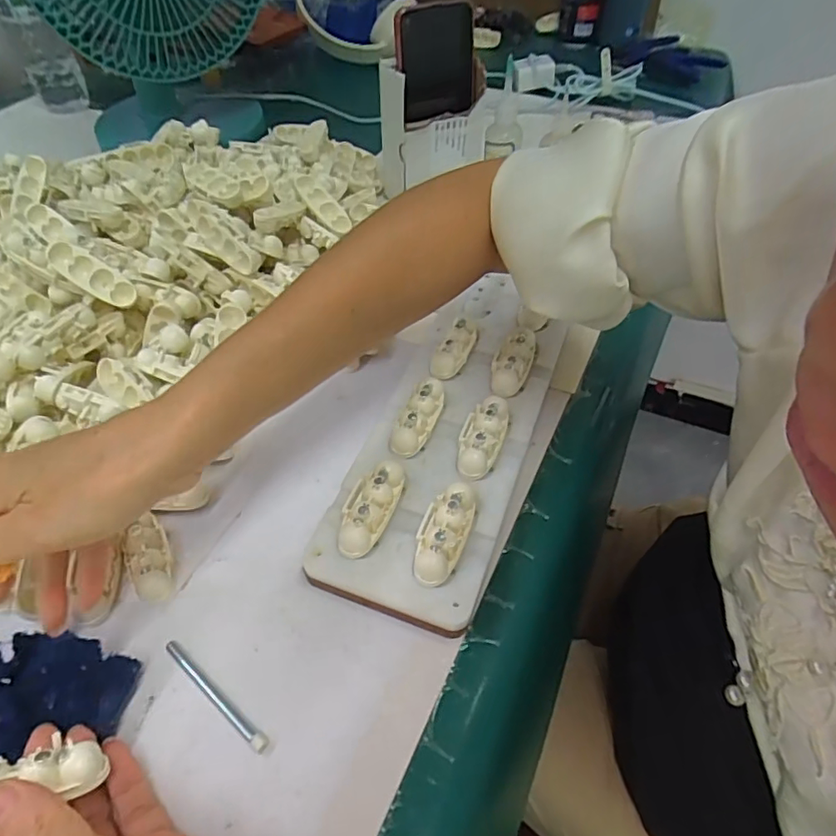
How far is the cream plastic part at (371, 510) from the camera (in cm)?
33.3
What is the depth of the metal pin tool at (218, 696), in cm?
28.8
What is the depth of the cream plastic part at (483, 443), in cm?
36.5
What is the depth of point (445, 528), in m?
0.314
